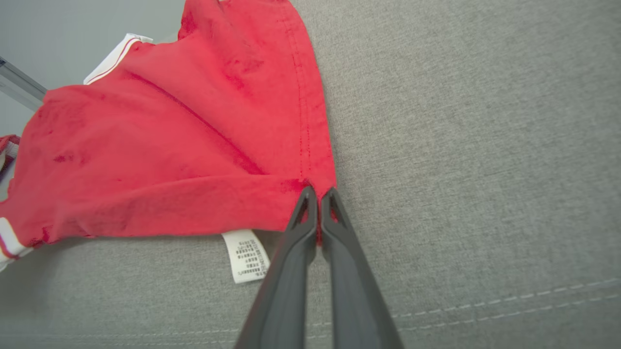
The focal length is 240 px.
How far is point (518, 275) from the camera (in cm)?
10.0
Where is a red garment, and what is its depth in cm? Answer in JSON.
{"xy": [177, 149], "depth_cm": 18.4}
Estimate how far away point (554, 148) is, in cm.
10.8
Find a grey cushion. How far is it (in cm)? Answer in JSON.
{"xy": [473, 84], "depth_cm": 13.3}
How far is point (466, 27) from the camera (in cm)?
15.3
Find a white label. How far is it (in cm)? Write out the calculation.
Pixel: (249, 258)
Edge pixels: (241, 230), (254, 280)
Apparent size = √((254 − 241)² + (280 − 230)²) = 52 px
True size ≈ 2.9 cm
Depth = focal length × true size / apparent size = 240 × 2.9 / 52 = 13.4 cm
